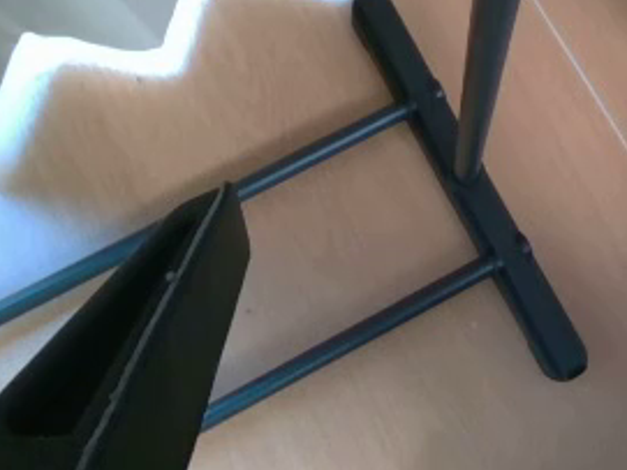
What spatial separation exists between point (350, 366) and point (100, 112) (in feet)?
1.078

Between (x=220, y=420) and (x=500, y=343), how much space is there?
24.8cm

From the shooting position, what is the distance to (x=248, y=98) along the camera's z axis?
2.394 feet

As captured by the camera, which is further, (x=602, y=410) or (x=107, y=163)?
(x=107, y=163)

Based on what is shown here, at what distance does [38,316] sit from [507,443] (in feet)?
1.394

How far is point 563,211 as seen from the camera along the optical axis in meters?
0.667

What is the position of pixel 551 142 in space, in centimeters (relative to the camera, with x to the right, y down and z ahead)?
(22.3, -8.7, 68.0)

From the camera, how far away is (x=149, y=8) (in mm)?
678

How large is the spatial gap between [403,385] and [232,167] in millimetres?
251

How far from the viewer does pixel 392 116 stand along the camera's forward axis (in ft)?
2.240

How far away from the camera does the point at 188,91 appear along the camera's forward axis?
739mm

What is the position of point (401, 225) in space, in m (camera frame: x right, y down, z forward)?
(0.081, -0.009, 0.685)

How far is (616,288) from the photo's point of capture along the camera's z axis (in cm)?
64.6

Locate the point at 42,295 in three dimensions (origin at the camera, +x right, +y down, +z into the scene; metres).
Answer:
(-0.225, 0.052, 0.706)

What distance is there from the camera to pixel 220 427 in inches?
26.50

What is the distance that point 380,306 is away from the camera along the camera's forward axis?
26.56 inches

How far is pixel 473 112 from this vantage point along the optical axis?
1.566 ft

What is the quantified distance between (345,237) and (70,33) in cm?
28.9

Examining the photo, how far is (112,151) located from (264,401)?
267 mm
